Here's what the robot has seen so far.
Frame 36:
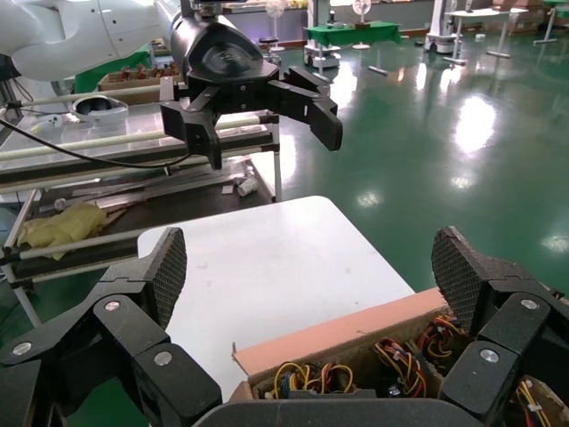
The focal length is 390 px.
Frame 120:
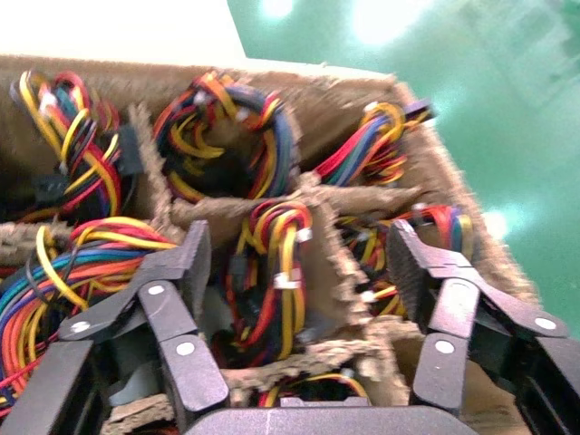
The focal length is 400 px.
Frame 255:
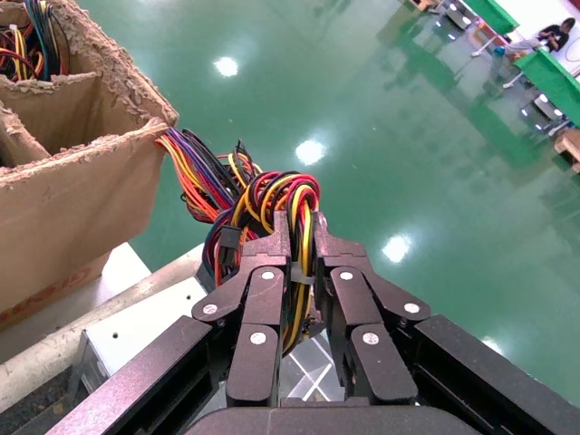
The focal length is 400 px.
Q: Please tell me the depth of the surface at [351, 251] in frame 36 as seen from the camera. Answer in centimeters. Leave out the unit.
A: 104.8
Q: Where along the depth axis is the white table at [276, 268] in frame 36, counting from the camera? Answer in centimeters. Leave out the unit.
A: 100.8
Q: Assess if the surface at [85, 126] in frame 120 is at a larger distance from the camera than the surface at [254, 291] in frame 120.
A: no
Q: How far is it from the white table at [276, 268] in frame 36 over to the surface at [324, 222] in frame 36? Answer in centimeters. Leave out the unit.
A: 23.8
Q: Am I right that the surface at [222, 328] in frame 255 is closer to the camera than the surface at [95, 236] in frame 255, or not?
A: yes
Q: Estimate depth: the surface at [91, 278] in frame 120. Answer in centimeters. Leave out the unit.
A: 14.0
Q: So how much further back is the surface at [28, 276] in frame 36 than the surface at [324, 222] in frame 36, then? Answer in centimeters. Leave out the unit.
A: 31.1
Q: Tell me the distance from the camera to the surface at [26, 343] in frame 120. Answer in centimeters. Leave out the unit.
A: 12.9
